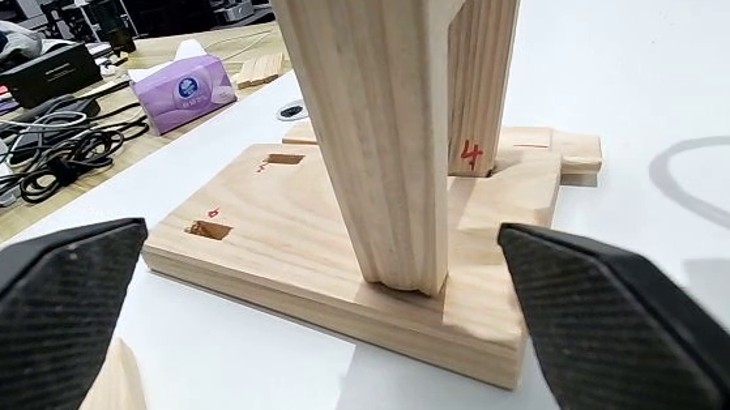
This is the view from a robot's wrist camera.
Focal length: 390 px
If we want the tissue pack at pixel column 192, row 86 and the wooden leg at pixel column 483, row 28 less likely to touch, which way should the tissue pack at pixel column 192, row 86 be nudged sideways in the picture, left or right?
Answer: left
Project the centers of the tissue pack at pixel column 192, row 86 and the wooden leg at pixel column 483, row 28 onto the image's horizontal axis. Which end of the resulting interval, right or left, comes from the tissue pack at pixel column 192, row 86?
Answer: left
